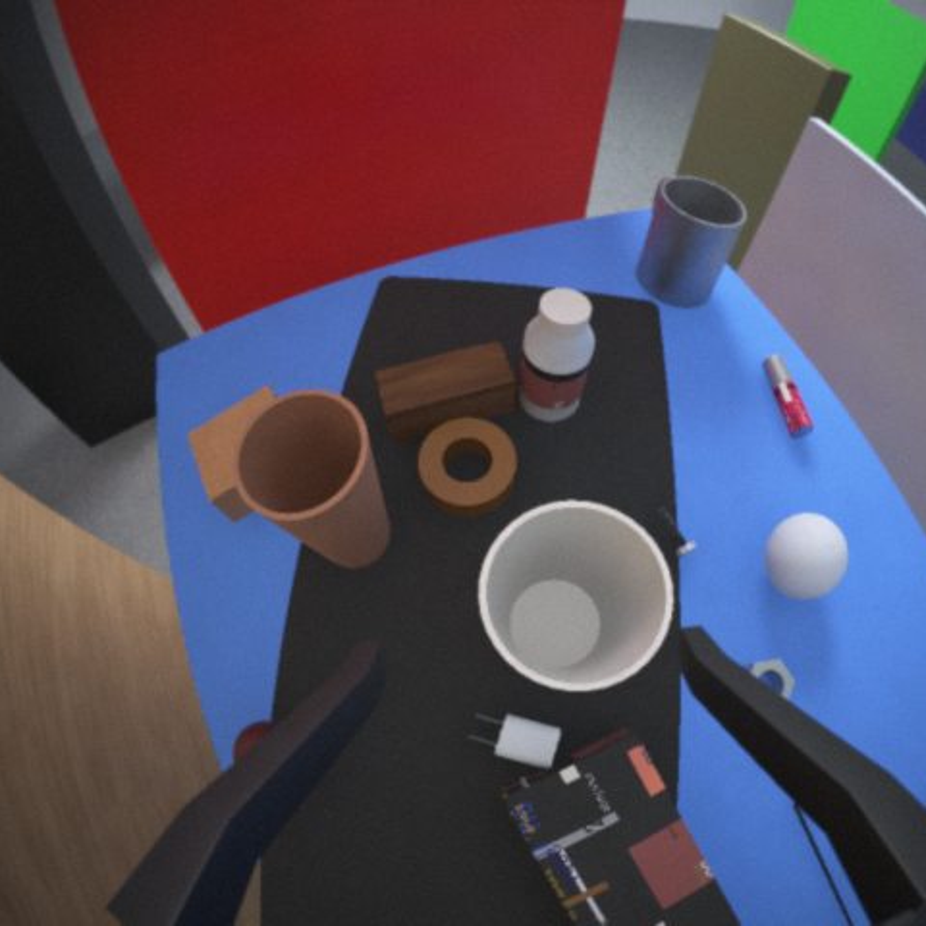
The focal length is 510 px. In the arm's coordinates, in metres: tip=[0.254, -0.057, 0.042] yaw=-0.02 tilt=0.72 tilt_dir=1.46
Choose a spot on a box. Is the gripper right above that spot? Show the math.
Box: pixel (616, 840)
Where the gripper would land if lowered straight down: (520, 670)
Offset right in the image: about 0.048 m
Offset up in the image: about -0.094 m
Image right, in the arm's axes = (cos(yaw), sin(yaw)) = (cos(-0.02), sin(-0.02)) = (1.000, -0.020)
Image up, in the arm's axes = (-sin(yaw), cos(yaw)) = (0.020, 1.000)
Move = offset right * image right + offset up * image up = 0.048 * (1.000, -0.020) + (-0.094) * (0.020, 1.000) = (0.046, -0.095) m
Goal = tip + move = (0.254, -0.057) + (0.046, -0.095) = (0.300, -0.152) m
Distance to move = sqrt(0.046^2 + (-0.095)^2) = 0.106 m
Lined up (within 0.02 m)? 0.106 >= 0.02, so no
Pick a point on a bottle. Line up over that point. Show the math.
Bottle: pixel (556, 355)
Where the gripper would land if lowered straight down: (520, 670)
Offset right in the image: about 0.029 m
Offset up in the image: about 0.177 m
Image right, in the arm's axes = (cos(yaw), sin(yaw)) = (cos(-0.02), sin(-0.02)) = (1.000, -0.020)
Image up, in the arm's axes = (-sin(yaw), cos(yaw)) = (0.020, 1.000)
Move = offset right * image right + offset up * image up = 0.029 * (1.000, -0.020) + 0.177 * (0.020, 1.000) = (0.033, 0.176) m
Goal = tip + move = (0.254, -0.057) + (0.033, 0.176) = (0.287, 0.119) m
Distance to move = sqrt(0.033^2 + 0.176^2) = 0.179 m
Lined up already (within 0.02 m)? 0.179 >= 0.02, so no
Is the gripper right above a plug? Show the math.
Plug: pixel (525, 741)
Where the gripper would land if lowered straight down: (520, 670)
Offset right in the image: about 0.006 m
Offset up in the image: about -0.036 m
Image right, in the arm's axes = (cos(yaw), sin(yaw)) = (cos(-0.02), sin(-0.02)) = (1.000, -0.020)
Image up, in the arm's axes = (-sin(yaw), cos(yaw)) = (0.020, 1.000)
Move = offset right * image right + offset up * image up = 0.006 * (1.000, -0.020) + (-0.036) * (0.020, 1.000) = (0.005, -0.036) m
Goal = tip + move = (0.254, -0.057) + (0.005, -0.036) = (0.259, -0.093) m
Distance to move = sqrt(0.005^2 + (-0.036)^2) = 0.036 m
Lined up (within 0.02 m)? 0.036 >= 0.02, so no
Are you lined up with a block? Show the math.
Block: pixel (446, 390)
Where the gripper would land if lowered straight down: (520, 670)
Offset right in the image: about -0.037 m
Offset up in the image: about 0.173 m
Image right, in the arm's axes = (cos(yaw), sin(yaw)) = (cos(-0.02), sin(-0.02)) = (1.000, -0.020)
Image up, in the arm's axes = (-sin(yaw), cos(yaw)) = (0.020, 1.000)
Move = offset right * image right + offset up * image up = -0.037 * (1.000, -0.020) + 0.173 * (0.020, 1.000) = (-0.034, 0.174) m
Goal = tip + move = (0.254, -0.057) + (-0.034, 0.174) = (0.220, 0.117) m
Distance to move = sqrt((-0.034)^2 + 0.174^2) = 0.177 m
Lined up (within 0.02 m)? 0.177 >= 0.02, so no
